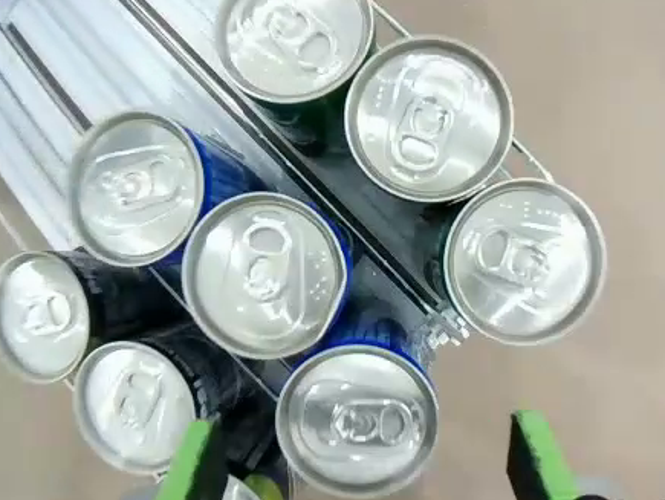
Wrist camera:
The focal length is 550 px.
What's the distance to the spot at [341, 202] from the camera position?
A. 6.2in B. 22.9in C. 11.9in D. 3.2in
C. 11.9in
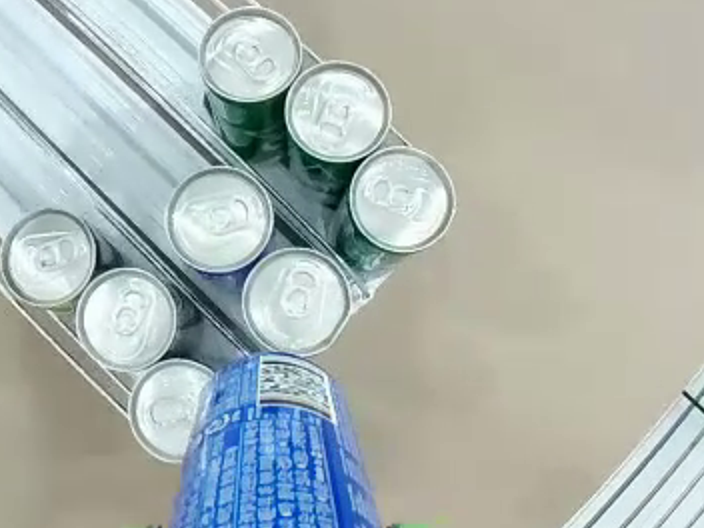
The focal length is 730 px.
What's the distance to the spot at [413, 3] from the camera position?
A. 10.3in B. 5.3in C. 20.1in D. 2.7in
C. 20.1in
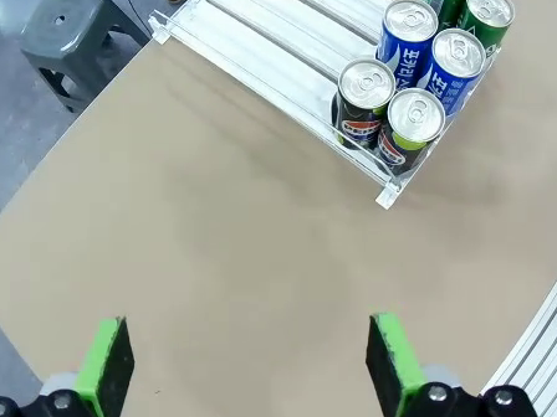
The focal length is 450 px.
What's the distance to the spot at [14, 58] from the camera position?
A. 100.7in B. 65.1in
B. 65.1in
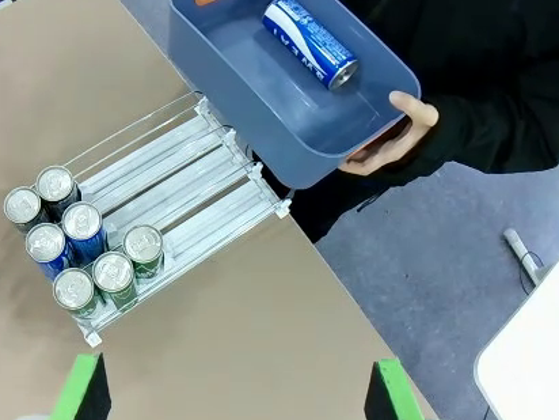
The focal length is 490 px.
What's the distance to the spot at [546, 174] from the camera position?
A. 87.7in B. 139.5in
A. 87.7in
